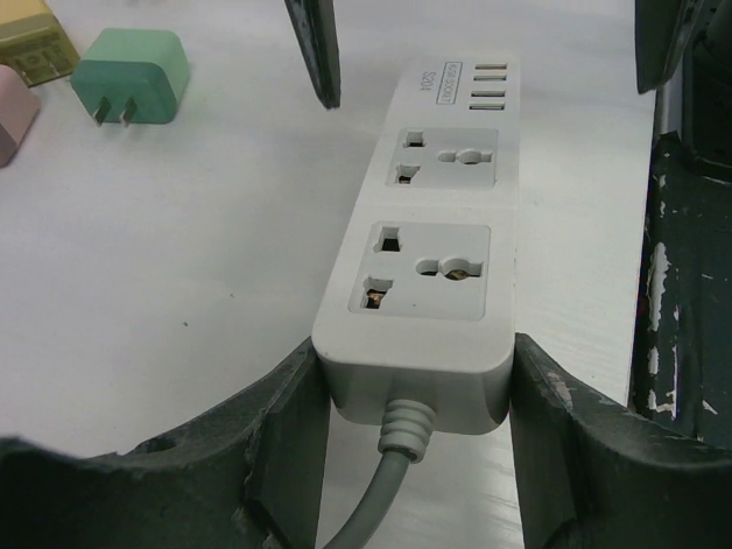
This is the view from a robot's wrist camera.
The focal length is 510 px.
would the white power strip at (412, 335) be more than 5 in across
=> No
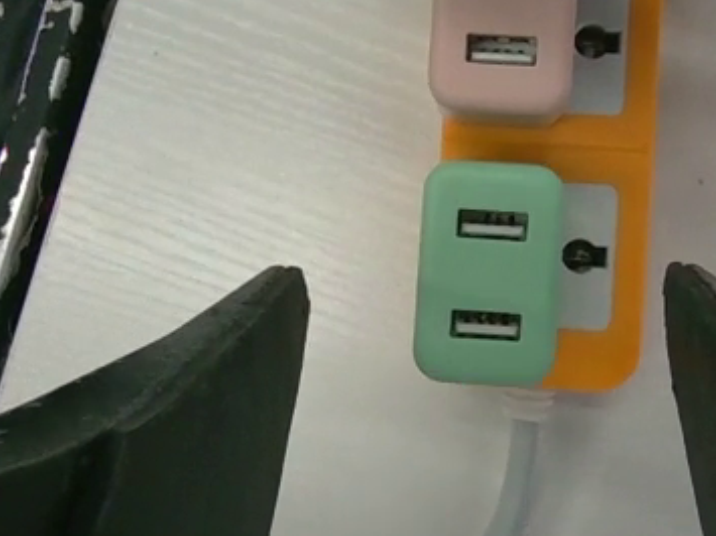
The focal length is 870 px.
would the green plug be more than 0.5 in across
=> Yes
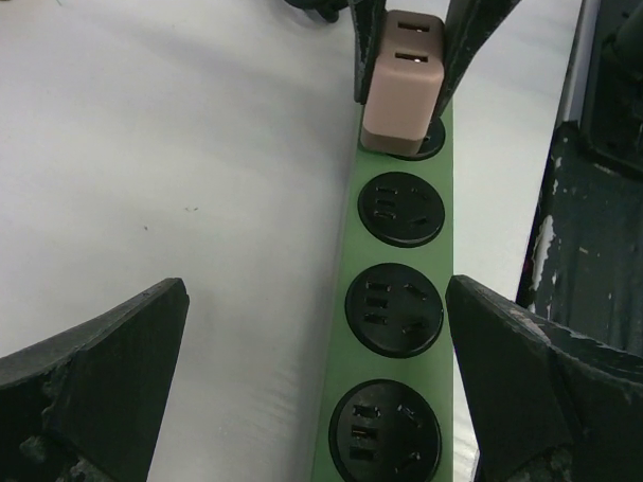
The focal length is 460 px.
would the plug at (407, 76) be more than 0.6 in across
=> Yes
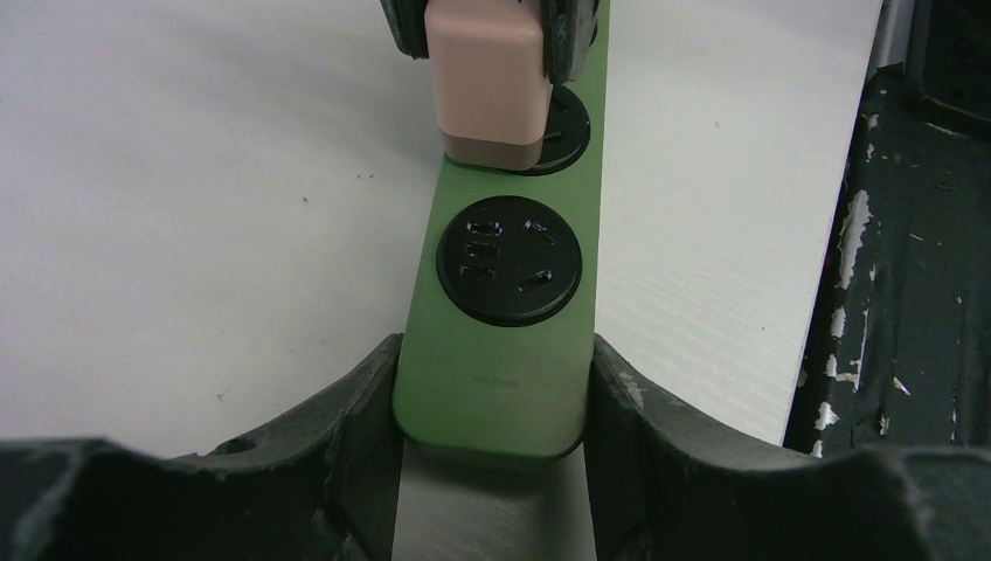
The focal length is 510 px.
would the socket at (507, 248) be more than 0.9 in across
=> Yes
